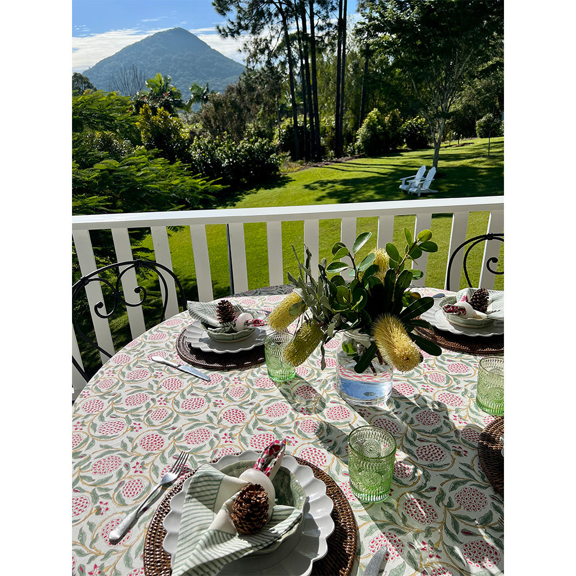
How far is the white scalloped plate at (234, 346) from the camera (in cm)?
109.7
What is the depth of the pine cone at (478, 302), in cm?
113.5
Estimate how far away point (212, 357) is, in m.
1.052
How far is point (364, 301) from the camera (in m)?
0.744
